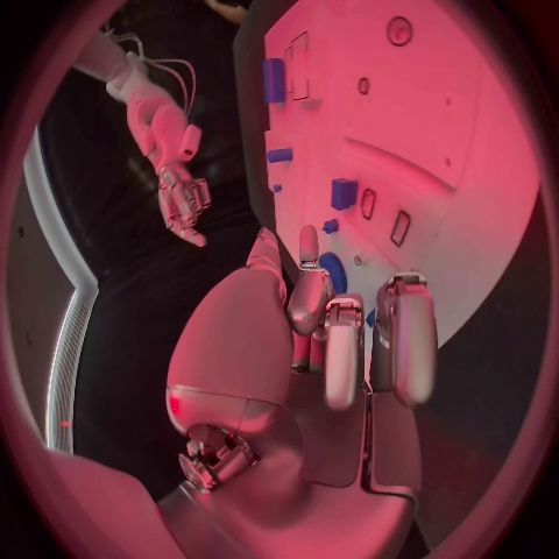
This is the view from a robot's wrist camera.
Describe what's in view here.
A metallic robot hand reaches toward a pale board with blue pieces on it under pinkish-red light, with a second robot hand off to the upper left.

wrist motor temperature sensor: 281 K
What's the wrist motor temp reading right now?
The wrist motor temperature reads 281 K.

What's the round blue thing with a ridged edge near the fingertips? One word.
Gear

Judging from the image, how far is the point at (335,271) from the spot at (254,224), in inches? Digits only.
41

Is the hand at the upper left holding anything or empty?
Looks empty

